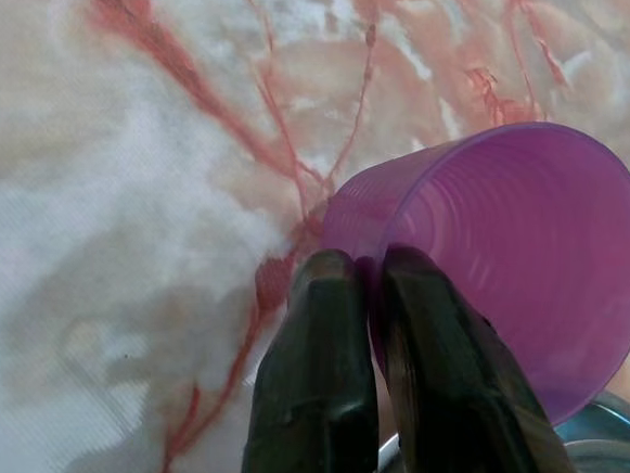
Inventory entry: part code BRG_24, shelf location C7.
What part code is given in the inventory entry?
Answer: BRG_24
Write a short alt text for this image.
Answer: A gripper's dark fingers at the rim of a tipped purple cup.
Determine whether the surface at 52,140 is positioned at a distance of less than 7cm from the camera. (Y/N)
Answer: N.
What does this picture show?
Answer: It shows a dark two-fingered gripper at the edge of a purple cup on a pale surface patterned with red streaks.
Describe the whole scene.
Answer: Two dark gripper fingers reach in from the bottom of the view, at the rim of a purple plastic cup lying on its side. The surface beneath is whitish with reddish, branching streaks and soft grey and tan patches. Part of a shiny metal object shows in the lower right corner.
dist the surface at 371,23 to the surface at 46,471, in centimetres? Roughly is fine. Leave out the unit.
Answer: 21
